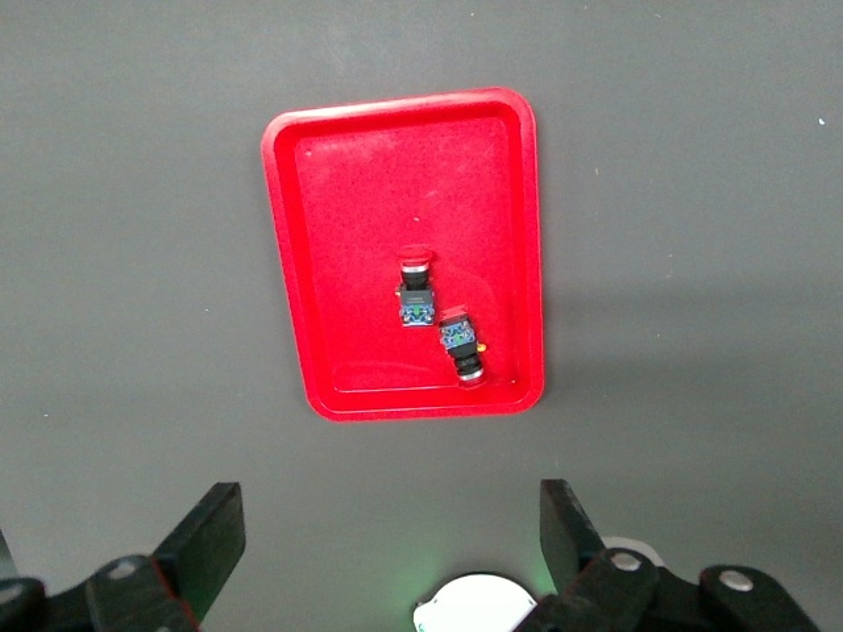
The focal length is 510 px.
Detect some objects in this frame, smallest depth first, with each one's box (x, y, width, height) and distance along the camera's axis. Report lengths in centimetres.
red plastic tray: [262, 88, 282, 333]; 51.6 cm
small motor with red cap: [398, 246, 37, 81]; 52.9 cm
small motor with red cap: [439, 305, 44, 79]; 54.0 cm

